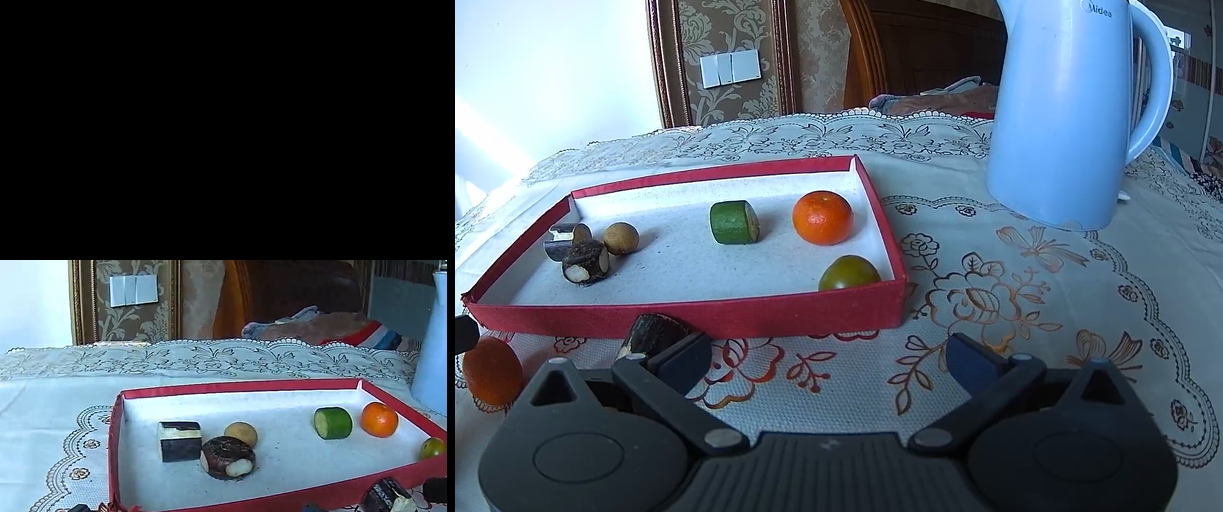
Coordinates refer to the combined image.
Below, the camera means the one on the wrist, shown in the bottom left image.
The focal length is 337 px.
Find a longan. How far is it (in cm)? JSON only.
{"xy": [241, 434], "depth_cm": 29.8}
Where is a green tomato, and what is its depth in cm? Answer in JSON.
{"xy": [434, 448], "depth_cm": 26.7}
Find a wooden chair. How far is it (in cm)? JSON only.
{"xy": [282, 281], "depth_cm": 145.9}
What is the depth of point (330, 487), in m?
0.213
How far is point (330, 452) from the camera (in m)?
0.308
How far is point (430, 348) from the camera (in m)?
0.421
